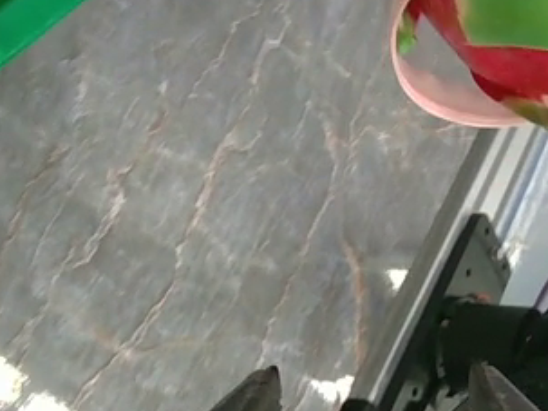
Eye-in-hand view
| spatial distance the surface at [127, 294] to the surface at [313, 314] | 0.117 metres |
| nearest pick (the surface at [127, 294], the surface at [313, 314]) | The surface at [127, 294] |
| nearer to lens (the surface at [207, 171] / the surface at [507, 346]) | The surface at [207, 171] |
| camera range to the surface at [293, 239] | 0.374 metres |
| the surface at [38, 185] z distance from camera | 0.277 metres |
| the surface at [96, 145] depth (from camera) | 0.295 metres |
